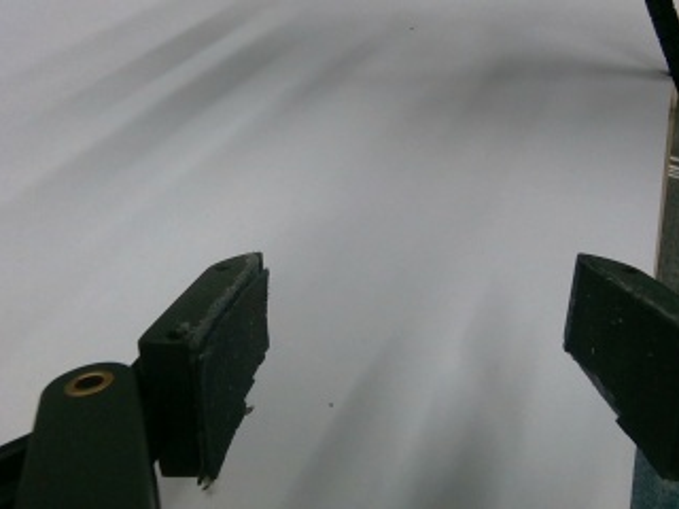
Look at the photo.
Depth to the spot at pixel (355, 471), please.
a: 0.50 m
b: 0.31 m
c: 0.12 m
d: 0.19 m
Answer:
c
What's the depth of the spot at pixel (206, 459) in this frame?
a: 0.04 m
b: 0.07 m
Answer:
b
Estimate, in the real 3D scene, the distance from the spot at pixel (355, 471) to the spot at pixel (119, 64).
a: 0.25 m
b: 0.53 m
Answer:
a
